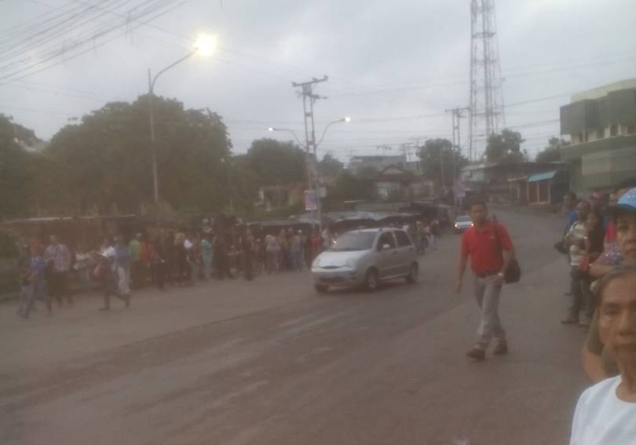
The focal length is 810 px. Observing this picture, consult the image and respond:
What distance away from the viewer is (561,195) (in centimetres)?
7275

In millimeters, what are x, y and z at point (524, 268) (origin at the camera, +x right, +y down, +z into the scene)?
(6574, 1447, 25750)

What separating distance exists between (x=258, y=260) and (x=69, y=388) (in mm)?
22900

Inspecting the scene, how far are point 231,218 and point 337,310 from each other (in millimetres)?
28160

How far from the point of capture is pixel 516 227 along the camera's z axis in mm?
53906

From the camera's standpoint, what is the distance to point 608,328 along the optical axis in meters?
2.50

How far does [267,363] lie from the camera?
10430mm

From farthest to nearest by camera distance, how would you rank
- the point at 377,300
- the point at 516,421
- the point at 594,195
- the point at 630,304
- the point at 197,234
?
the point at 197,234 > the point at 377,300 > the point at 594,195 > the point at 516,421 > the point at 630,304

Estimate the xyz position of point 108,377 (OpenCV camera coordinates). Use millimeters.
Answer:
(-2586, 1921, 10016)

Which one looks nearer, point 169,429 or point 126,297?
point 169,429

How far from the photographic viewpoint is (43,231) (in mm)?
28781

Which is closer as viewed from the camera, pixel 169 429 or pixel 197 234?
pixel 169 429

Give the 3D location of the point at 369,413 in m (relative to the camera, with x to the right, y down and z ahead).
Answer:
(0.47, 1.73, 7.33)

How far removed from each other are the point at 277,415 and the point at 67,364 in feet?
16.1

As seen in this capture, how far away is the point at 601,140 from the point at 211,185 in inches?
1005

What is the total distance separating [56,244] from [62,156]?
3014 centimetres

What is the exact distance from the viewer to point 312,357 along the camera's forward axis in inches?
422

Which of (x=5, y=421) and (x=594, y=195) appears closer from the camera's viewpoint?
(x=5, y=421)

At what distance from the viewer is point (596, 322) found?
3475 mm

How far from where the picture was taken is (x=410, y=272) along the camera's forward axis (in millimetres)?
22984

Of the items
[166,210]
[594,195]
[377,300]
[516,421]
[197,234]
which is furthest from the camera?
[166,210]

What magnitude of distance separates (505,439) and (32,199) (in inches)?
1311

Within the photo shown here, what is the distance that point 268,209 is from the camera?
232 ft
